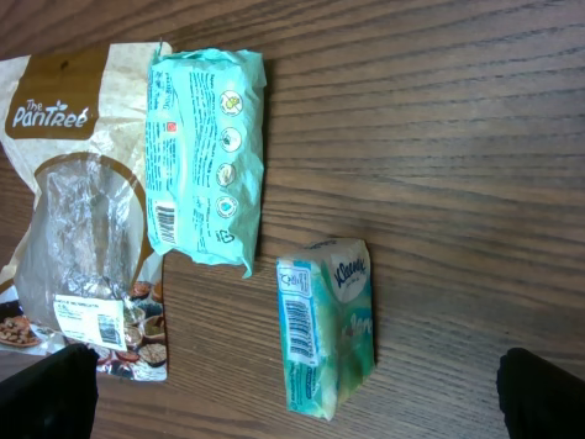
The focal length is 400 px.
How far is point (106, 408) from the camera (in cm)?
32.3
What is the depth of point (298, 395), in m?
0.182
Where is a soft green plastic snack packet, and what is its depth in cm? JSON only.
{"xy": [205, 167], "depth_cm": 21.9}
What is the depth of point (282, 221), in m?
0.232
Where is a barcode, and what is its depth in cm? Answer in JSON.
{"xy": [295, 306], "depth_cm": 17.7}
